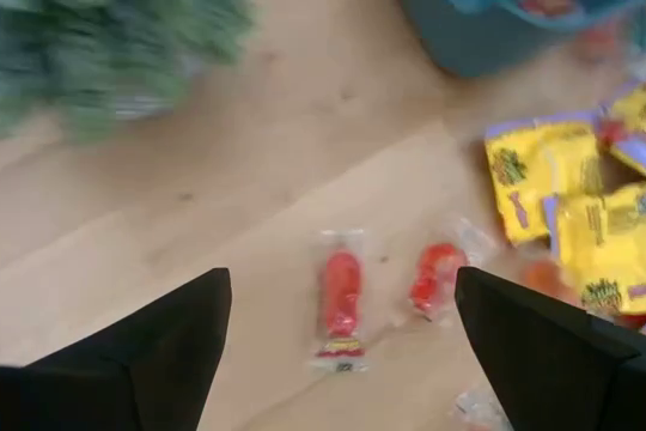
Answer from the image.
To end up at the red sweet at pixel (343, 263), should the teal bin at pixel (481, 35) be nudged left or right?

left

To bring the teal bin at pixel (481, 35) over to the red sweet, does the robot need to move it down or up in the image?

down

